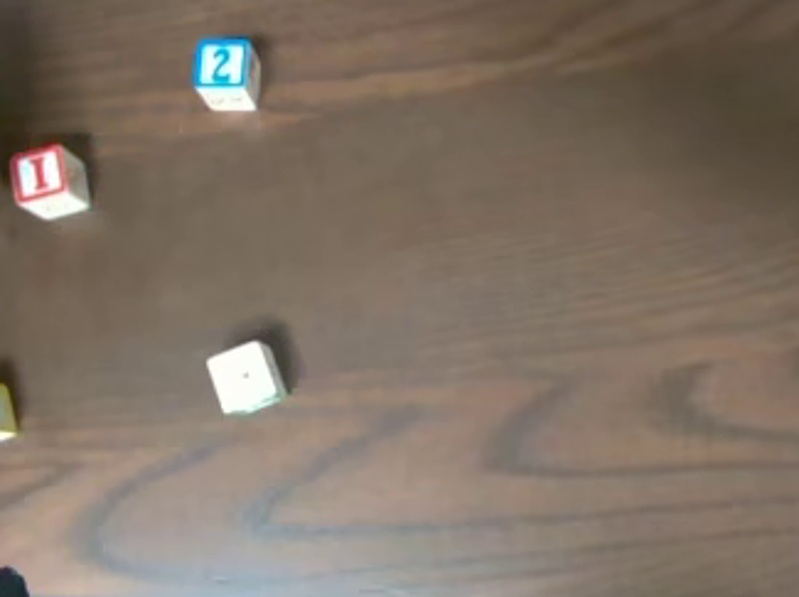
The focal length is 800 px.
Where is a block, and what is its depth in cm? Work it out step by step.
Pixel: (224, 57)
Edge pixels: (228, 40), (228, 109)
Size in the image = 109 - 40 = 69 px
Physical size ≈ 3.8 cm
Depth = focal length * physical size / size in the image = 800 * 3.8 / 69 = 44.1 cm
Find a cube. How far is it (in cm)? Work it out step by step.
Pixel: (50, 170)
Edge pixels: (13, 191), (85, 175)
Size in the image = sqrt((85 - 13)^2 + (191 - 175)^2) = 74 px
Physical size ≈ 4.0 cm
Depth = focal length * physical size / size in the image = 800 * 4.0 / 74 = 43.2 cm
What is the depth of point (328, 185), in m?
0.47
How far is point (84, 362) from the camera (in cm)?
46.0
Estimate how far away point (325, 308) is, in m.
0.45
